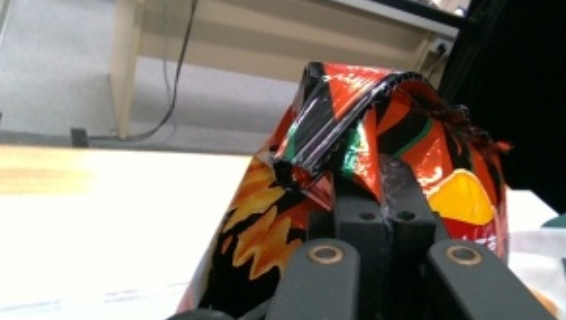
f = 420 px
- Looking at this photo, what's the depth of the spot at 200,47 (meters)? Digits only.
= 1.5
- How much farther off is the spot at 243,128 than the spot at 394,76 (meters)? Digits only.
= 1.9
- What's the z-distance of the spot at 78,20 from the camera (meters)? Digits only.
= 2.4
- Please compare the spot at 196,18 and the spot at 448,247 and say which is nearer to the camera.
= spot at 448,247
